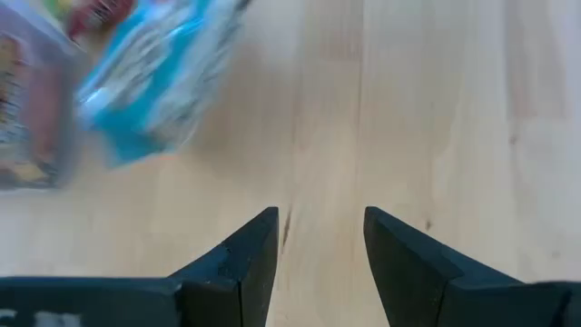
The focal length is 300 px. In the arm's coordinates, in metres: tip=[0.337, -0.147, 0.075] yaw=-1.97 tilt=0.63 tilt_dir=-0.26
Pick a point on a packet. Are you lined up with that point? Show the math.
Packet: pixel (155, 64)
Where the gripper would land, going straight down: (323, 231)
Gap right in the image ≈ -0.072 m
Gap up in the image ≈ 0.070 m
Image right, in the arm's axes = (cos(yaw), sin(yaw)) = (cos(-1.97), sin(-1.97)) = (-0.389, -0.921)
Image up, in the arm's axes = (-sin(yaw), cos(yaw)) = (0.921, -0.389)
Move = gap right × image right + gap up × image up = -0.072 × (-0.389, -0.921) + 0.070 × (0.921, -0.389) = (0.092, 0.039) m
New position = tip + move = (0.337, -0.147) + (0.092, 0.039) = (0.429, -0.108) m
Length of the move = √(0.092² + 0.039²) = 0.100 m
Lined up (within 0.02 m)? 0.100 ≥ 0.02, so no
